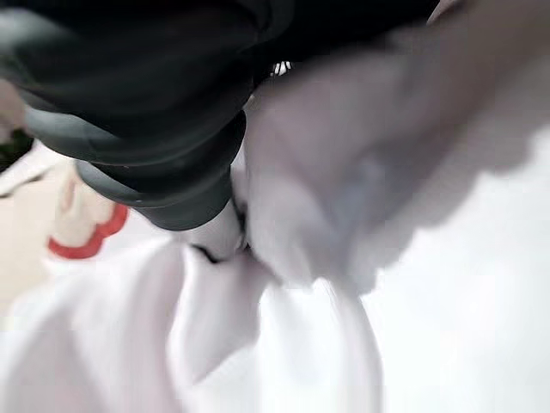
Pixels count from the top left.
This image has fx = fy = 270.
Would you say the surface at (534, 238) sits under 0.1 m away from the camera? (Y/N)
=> Y
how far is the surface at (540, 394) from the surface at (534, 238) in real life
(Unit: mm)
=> 42 mm
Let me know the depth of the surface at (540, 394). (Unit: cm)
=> 7.0 cm
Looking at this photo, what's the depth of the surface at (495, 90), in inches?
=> 3.7 in
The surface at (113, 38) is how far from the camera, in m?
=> 0.041 m
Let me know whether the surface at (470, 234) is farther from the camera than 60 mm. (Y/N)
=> Y
